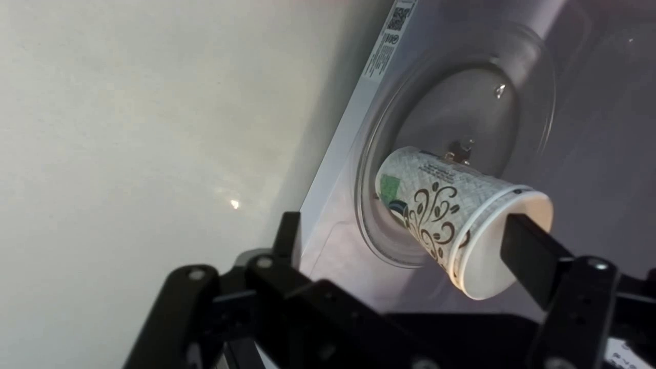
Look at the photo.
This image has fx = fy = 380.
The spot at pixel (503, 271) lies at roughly 10.8 inches from the camera.
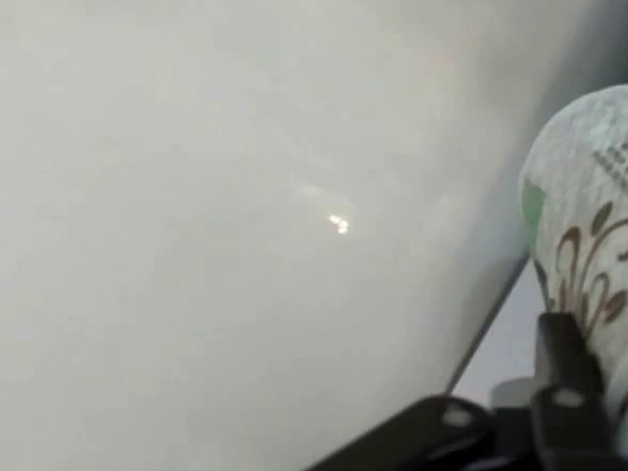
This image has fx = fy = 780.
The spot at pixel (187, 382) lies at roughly 12.2 inches from the camera.
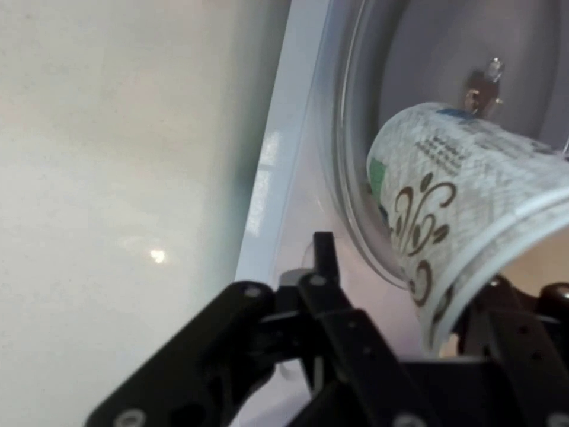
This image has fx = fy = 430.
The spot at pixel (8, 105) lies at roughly 7.3 inches from the camera.
